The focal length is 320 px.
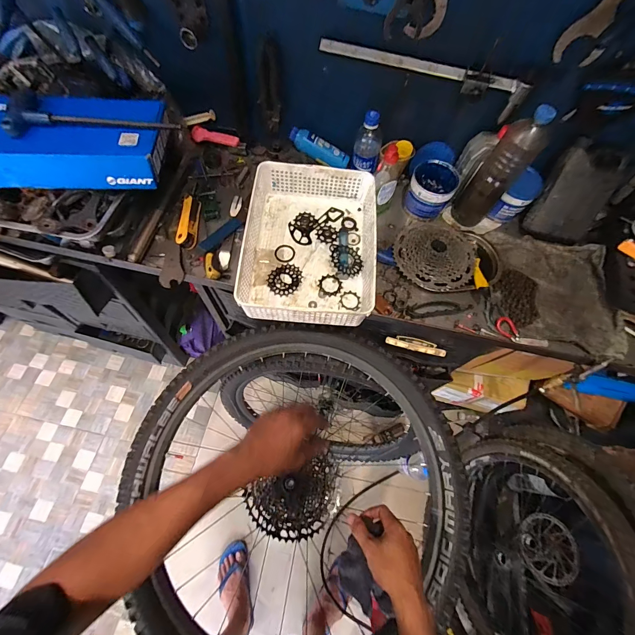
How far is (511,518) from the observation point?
3.964 feet

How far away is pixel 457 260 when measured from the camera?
2.184ft

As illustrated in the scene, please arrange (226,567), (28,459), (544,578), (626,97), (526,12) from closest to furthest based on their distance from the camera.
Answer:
(526,12)
(626,97)
(544,578)
(226,567)
(28,459)

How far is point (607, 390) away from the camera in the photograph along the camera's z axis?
95.7cm

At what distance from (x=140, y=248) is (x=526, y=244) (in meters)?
0.86

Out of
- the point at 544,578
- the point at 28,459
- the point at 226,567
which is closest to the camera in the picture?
the point at 544,578

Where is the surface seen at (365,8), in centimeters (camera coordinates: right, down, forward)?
(7.9, -51.6, 52.6)

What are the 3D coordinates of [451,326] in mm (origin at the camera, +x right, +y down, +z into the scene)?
(275, 19, 651)

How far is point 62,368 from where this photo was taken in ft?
4.53

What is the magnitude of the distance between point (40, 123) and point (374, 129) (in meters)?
0.63

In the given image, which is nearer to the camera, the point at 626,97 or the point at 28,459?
the point at 626,97

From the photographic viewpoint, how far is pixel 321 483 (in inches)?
24.42

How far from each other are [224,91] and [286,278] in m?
0.47

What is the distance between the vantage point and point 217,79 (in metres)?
0.70

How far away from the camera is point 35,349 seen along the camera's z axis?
4.693ft

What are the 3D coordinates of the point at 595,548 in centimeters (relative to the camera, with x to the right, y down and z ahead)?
(69.1, 57.3, 78.3)

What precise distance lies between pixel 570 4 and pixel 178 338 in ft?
4.52

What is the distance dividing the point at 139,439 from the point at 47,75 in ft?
2.46

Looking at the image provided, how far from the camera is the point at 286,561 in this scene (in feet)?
3.69

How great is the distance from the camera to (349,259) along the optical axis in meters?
0.65

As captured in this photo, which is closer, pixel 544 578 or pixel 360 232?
pixel 360 232

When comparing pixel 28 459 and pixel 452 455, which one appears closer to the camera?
pixel 452 455

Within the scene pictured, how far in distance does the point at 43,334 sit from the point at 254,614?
57.05 inches
